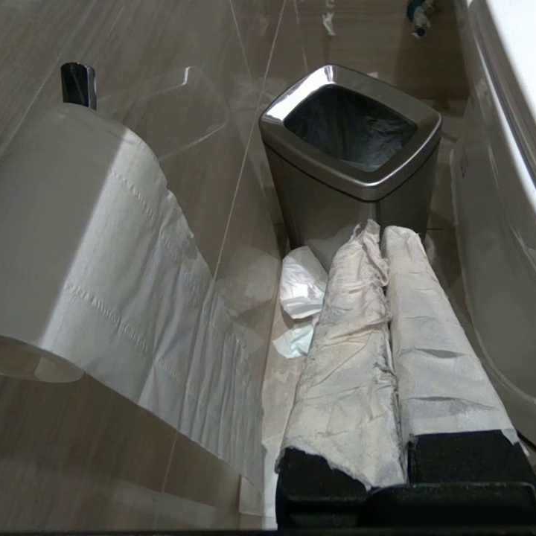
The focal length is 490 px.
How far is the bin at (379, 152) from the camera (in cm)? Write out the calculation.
Real size ≈ 24.5 cm
Endpoints: (274, 181), (439, 136)
Apparent size = sqrt((439 - 274)^2 + (181 - 136)^2) = 171 px
Depth = focal length * real size / apparent size = 490 * 24.5 / 171 = 70.2 cm
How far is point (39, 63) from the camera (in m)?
0.273
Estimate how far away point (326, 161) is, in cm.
62.8
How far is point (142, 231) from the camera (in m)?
0.226
